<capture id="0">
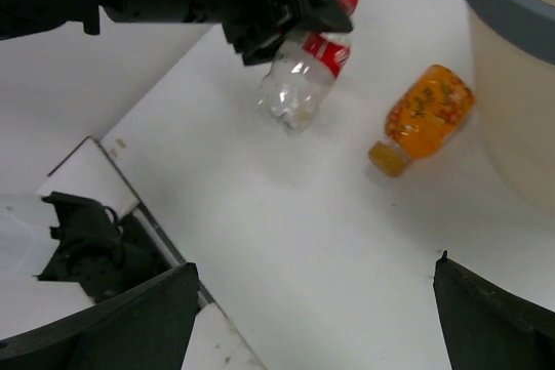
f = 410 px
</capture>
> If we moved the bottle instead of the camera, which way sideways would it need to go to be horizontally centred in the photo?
left
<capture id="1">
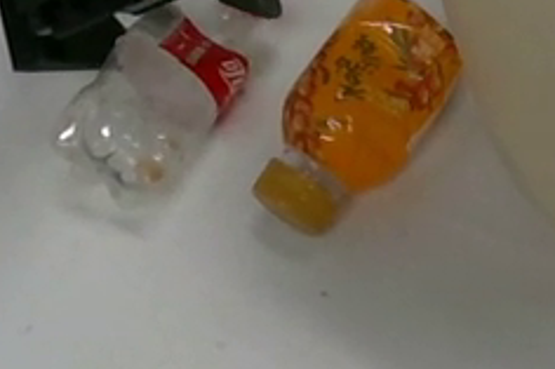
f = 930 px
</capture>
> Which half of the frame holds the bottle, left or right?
right
